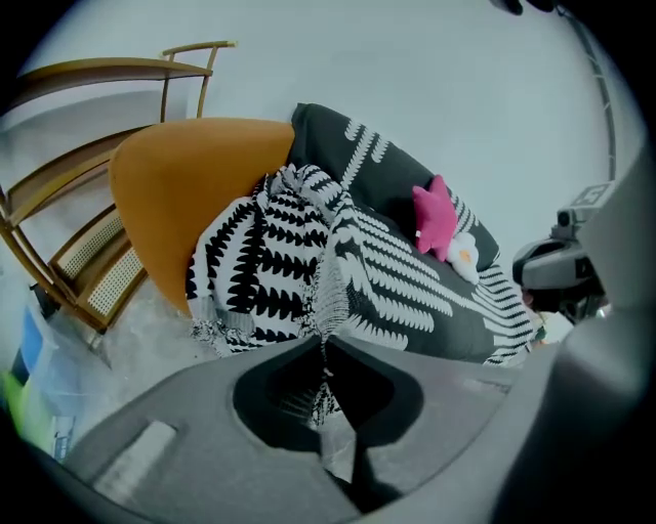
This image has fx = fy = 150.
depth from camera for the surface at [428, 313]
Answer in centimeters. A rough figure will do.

33 cm.

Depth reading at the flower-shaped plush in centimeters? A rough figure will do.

69 cm.

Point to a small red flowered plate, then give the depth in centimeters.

No small red flowered plate in view.

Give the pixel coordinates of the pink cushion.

[434, 214]

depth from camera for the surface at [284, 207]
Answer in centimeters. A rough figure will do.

36 cm.

